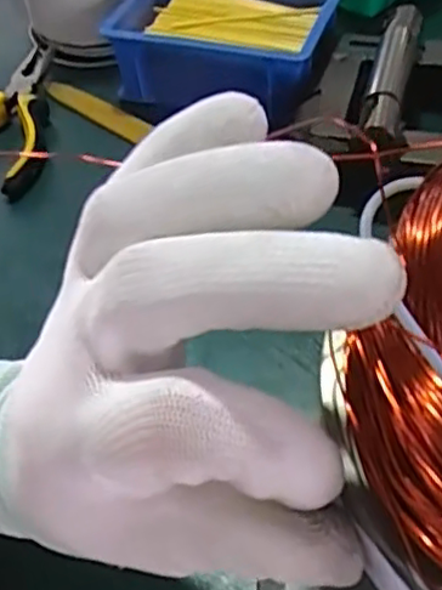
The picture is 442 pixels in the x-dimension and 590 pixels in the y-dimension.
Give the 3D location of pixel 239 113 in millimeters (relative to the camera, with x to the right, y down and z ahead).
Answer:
(5, -43, 176)

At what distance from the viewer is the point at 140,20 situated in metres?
0.518

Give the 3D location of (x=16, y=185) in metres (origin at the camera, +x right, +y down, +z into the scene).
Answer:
(-0.129, -0.068, 0.471)

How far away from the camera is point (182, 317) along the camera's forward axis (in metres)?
0.149

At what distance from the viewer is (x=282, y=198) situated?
152mm

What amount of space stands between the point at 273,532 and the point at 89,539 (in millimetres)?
55

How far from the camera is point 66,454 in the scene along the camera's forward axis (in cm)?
16.9

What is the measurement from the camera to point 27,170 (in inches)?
18.48

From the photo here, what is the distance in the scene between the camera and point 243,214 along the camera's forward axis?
0.505 ft

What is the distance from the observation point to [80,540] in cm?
19.5

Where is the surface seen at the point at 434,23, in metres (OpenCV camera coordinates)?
(0.167, -0.212, 0.584)

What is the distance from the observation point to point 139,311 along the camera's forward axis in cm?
15.2

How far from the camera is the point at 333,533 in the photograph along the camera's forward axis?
163 millimetres
